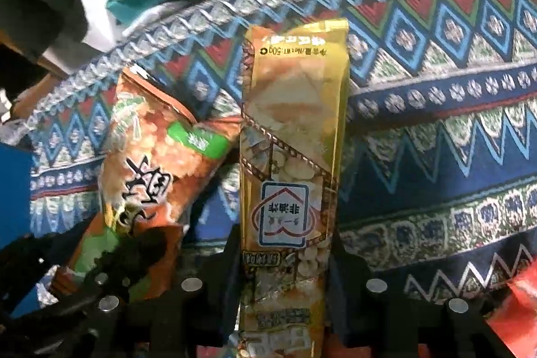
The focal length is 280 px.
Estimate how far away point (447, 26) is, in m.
0.142
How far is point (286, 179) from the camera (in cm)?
9.4
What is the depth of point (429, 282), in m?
0.127
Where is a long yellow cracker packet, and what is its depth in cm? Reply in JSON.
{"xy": [294, 72], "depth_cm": 9.4}
